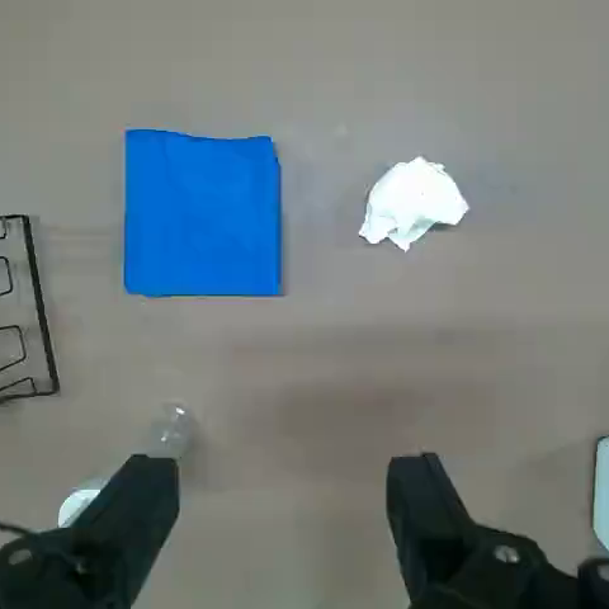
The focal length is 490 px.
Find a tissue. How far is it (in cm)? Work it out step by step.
Pixel: (416, 197)
Endpoints: (359, 230), (452, 179)
Size in the image = sqrt((452 - 359)**2 + (230 - 179)**2) = 106 px
Real size ~ 12.2 cm
Distance = focal length * real size / size in the image = 490 * 12.2 / 106 = 56.4 cm
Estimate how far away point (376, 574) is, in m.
0.66
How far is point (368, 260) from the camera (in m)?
0.60
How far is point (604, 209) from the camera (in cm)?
58.6
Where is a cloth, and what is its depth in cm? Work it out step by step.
Pixel: (202, 196)
Endpoints: (202, 137), (202, 294)
Size in the image = 294 - 137 = 157 px
Real size ~ 18.2 cm
Distance = focal length * real size / size in the image = 490 * 18.2 / 157 = 56.8 cm
